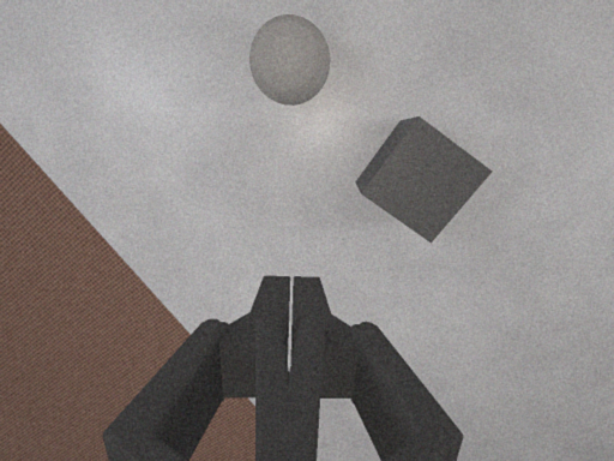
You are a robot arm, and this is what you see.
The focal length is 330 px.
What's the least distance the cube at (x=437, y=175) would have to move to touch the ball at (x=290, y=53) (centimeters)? 6
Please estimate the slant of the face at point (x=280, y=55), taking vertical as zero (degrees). 83
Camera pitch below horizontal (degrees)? 73
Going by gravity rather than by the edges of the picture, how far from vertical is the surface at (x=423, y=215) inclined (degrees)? 90
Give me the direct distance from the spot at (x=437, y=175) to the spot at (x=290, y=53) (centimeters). 12
